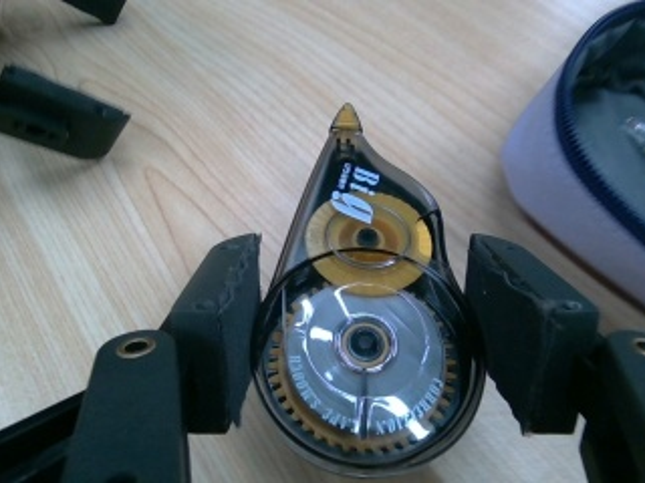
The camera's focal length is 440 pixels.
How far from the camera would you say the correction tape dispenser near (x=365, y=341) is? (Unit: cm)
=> 8.2
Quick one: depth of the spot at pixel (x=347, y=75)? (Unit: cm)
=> 19.6
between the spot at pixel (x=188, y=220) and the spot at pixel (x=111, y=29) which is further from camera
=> spot at pixel (x=111, y=29)
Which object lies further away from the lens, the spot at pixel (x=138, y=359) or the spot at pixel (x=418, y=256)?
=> spot at pixel (x=418, y=256)
